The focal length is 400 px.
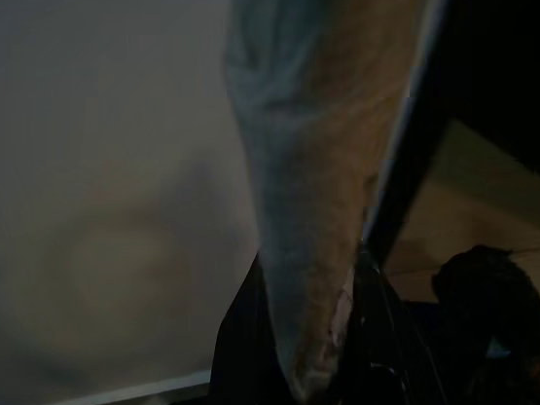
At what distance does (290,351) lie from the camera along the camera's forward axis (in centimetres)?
6.6

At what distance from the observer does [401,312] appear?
0.07 metres

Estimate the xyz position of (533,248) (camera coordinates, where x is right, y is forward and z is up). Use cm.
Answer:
(62.4, 90.3, -11.0)

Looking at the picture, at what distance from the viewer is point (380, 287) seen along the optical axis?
0.07 metres

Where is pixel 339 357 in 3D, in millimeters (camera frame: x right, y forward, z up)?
(12, 69, -27)

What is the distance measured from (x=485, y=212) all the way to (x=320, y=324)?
87.6 cm

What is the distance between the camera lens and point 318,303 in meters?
0.06

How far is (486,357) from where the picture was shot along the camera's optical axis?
54.5 centimetres

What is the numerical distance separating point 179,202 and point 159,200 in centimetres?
1.4

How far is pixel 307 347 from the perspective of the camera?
0.216ft

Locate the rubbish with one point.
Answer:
(489, 313)

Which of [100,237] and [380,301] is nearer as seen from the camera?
[380,301]

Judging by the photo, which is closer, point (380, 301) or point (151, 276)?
point (380, 301)

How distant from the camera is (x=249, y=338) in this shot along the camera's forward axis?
0.07 m

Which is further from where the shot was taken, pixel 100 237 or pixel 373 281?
pixel 100 237

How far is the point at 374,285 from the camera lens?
0.244 ft
